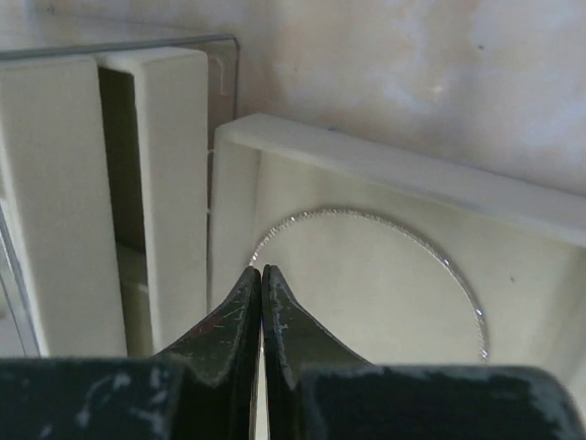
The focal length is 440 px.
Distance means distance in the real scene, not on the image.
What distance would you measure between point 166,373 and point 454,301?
0.510 feet

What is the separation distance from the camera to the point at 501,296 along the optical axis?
0.161 metres

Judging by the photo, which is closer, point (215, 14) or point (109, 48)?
point (109, 48)

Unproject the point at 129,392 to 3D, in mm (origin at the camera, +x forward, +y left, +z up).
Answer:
(31, 12, -13)

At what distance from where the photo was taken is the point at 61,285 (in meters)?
0.125

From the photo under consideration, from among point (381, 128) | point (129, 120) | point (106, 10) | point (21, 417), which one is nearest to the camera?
point (21, 417)

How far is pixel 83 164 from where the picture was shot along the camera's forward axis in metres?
0.119

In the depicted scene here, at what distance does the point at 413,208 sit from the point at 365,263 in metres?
0.032

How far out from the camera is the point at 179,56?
0.402 feet

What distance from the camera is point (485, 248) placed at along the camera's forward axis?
0.514ft

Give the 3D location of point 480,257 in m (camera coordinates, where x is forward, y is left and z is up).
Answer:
(0.159, -0.067, -0.013)

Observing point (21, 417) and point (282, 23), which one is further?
point (282, 23)

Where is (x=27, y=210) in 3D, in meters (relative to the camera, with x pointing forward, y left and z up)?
(0.109, 0.068, 0.002)

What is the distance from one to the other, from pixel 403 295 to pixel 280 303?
3.44 inches

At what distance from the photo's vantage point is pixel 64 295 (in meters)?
0.127

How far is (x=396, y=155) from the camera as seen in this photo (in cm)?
15.6

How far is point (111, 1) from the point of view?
189 millimetres

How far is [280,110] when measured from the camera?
0.173m

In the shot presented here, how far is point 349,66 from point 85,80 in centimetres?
8.7

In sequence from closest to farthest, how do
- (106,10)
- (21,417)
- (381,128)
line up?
(21,417), (381,128), (106,10)

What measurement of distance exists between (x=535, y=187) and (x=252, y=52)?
0.364 ft

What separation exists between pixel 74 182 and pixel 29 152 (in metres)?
0.016

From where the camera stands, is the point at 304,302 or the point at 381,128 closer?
the point at 381,128
